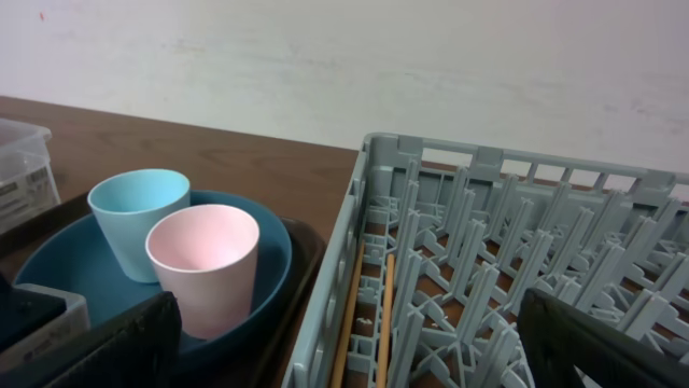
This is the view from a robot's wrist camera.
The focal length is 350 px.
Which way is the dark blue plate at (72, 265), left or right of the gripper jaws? Left.
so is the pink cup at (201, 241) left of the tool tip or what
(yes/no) Yes.
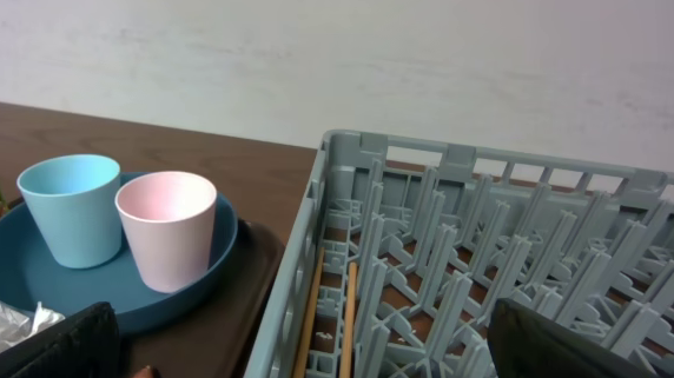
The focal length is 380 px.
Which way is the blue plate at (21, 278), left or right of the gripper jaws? Left.
